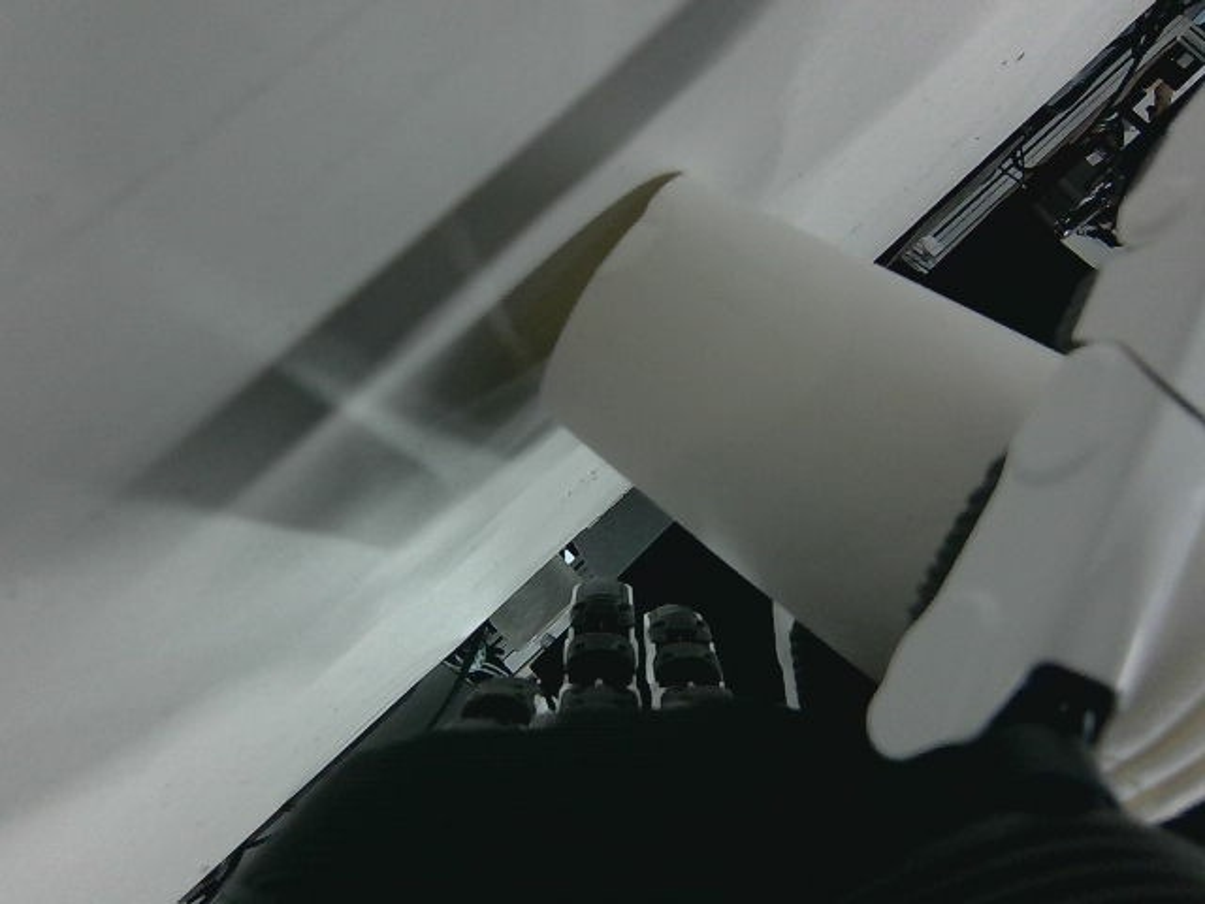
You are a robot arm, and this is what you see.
breadth of the cream cup at (791, 469) (inches) = 2.6
